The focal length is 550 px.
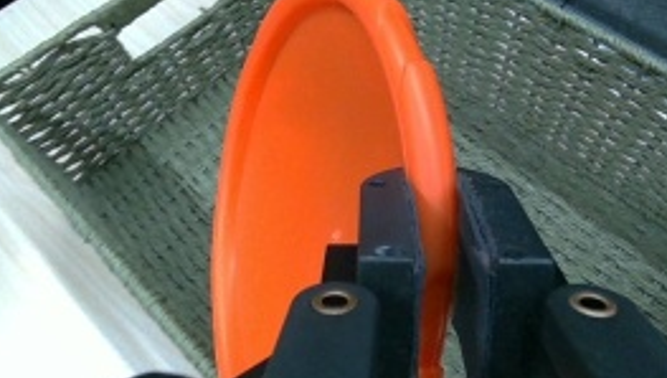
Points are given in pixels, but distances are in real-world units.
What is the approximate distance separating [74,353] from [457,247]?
0.348 metres

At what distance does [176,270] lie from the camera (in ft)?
1.249

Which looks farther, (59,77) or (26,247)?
(26,247)

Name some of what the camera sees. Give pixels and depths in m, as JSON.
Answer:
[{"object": "plate", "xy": [328, 183], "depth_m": 0.192}]

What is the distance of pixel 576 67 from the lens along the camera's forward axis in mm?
310

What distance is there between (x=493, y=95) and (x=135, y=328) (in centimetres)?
29.1

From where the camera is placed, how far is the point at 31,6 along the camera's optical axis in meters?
0.536

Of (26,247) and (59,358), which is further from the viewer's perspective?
(26,247)

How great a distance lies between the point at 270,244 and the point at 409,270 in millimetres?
151

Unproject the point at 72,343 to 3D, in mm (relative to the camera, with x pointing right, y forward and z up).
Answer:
(-168, 371, -100)

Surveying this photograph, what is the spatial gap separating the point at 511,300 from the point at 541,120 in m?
0.328

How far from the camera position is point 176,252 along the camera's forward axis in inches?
15.22

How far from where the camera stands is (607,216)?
35.6 cm

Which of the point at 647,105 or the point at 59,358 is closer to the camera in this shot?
the point at 647,105

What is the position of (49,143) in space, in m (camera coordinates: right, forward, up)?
(-0.186, 0.376, 0.030)

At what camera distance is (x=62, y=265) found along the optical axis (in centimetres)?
39.9

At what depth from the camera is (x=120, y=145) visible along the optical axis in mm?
422

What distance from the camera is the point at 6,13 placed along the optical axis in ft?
1.757
